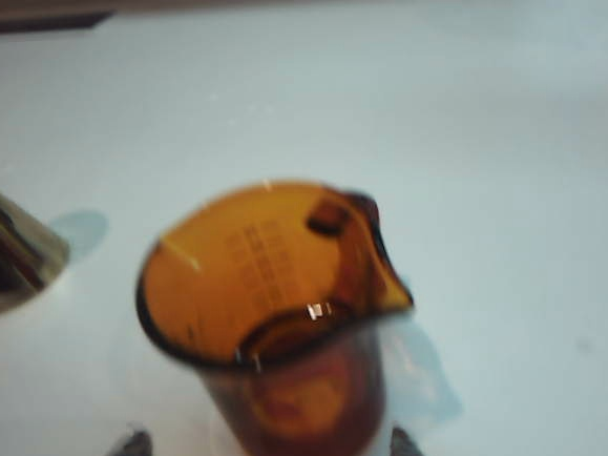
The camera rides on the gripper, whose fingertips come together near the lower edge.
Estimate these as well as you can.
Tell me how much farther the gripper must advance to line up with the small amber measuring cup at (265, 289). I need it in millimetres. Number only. 62
